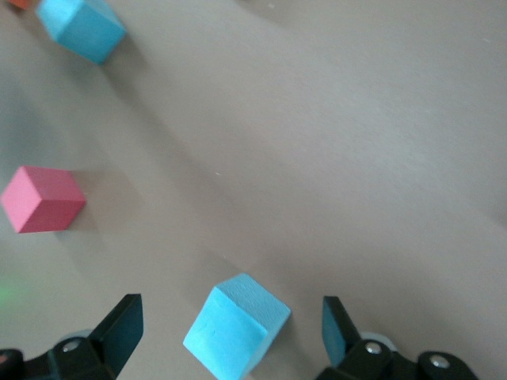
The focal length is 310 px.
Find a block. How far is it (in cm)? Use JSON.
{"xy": [234, 328], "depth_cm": 24.7}
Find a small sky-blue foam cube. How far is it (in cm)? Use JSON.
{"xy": [87, 27], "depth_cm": 37.3}
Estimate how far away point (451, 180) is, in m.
0.25
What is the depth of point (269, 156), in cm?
31.0
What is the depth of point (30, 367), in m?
0.10
